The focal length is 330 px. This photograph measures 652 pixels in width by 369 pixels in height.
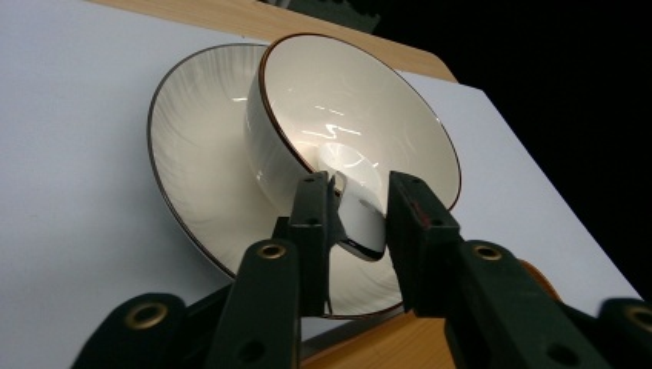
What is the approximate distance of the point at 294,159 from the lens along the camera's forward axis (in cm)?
14.1

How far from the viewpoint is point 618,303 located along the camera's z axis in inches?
2.39

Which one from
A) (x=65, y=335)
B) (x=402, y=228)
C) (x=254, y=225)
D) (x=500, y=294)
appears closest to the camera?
(x=500, y=294)

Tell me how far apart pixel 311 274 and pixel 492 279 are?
0.038 m

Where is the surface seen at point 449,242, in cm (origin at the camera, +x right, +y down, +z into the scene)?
(2.8, 1.3, 7.5)

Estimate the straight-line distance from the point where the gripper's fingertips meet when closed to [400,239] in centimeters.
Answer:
2.6

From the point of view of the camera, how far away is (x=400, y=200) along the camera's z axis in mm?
91

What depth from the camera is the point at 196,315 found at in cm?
6.1

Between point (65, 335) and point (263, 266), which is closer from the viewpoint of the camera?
point (263, 266)

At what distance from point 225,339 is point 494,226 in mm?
330

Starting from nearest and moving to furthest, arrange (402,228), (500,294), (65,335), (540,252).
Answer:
(500,294) < (402,228) < (65,335) < (540,252)

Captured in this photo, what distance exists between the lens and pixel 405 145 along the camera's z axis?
0.218m

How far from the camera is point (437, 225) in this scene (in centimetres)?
7.6

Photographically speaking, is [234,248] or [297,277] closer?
[297,277]

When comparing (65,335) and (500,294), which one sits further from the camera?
(65,335)

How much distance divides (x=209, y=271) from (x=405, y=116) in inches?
6.00

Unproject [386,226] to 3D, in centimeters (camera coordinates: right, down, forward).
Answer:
(1.9, 1.3, 10.7)

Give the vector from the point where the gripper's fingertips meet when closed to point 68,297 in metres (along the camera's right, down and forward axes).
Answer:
(-0.114, 0.038, 0.021)

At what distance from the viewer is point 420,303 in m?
0.079

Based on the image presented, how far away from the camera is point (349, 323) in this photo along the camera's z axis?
0.187m

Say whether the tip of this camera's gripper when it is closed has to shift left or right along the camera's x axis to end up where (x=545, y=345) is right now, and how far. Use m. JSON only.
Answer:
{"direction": "right", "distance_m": 0.022}

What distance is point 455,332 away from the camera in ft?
0.230

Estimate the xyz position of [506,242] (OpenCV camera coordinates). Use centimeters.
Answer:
(17.4, 5.5, 32.0)

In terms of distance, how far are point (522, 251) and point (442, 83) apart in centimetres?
26.1

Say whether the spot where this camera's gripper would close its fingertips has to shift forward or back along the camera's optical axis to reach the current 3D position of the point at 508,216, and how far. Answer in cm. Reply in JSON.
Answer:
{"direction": "forward", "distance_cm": 23.9}

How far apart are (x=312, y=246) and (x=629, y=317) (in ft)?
0.194

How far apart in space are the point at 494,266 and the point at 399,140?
16.3cm
